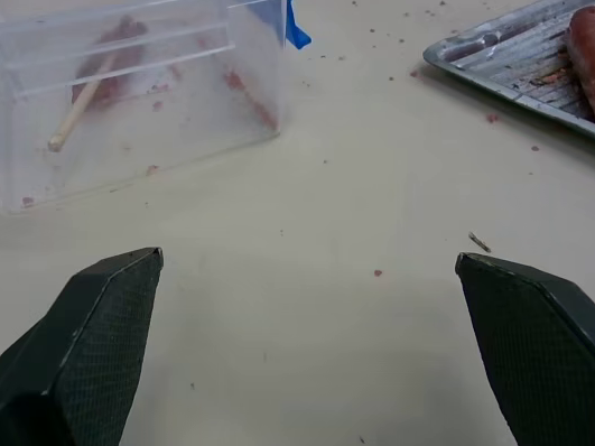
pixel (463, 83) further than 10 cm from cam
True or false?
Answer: true
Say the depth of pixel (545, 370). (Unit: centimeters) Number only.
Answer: 7.0
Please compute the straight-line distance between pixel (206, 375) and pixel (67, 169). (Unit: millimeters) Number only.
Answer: 124
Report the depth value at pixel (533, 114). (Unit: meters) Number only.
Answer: 0.207
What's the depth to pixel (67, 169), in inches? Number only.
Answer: 7.3
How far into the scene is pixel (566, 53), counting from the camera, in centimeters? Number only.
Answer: 25.3
